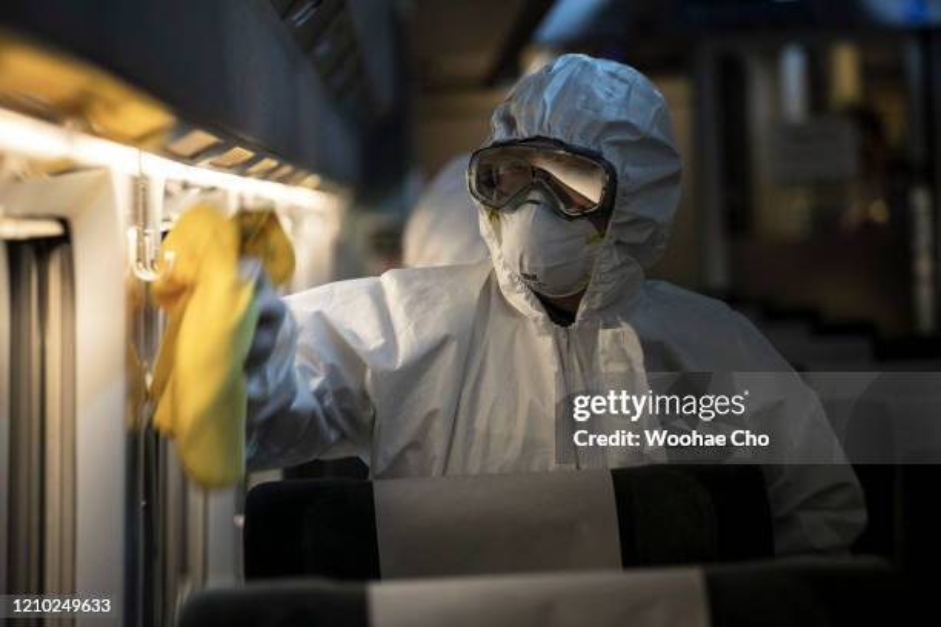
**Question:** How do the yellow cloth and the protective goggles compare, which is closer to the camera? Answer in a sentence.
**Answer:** The nearer to the camera, of the yellow cloth and the protective goggles, is the yellow cloth.

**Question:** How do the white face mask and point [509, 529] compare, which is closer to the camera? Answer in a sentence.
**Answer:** The nearer to the camera, of the white face mask and point [509, 529], is point [509, 529].

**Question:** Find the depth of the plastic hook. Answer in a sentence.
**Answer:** By my estimate, the plastic hook is 6.4 feet from the camera.

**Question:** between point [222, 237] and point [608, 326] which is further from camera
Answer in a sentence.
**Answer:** For point [222, 237] versus point [608, 326], the deeper object is point [608, 326].

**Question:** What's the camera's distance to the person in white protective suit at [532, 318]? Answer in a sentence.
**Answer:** By my estimate, the person in white protective suit at [532, 318] is 7.1 feet from the camera.

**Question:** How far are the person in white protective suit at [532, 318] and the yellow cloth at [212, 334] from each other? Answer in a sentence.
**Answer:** The real-world distance between the person in white protective suit at [532, 318] and the yellow cloth at [212, 334] is approximately 1.9 feet.

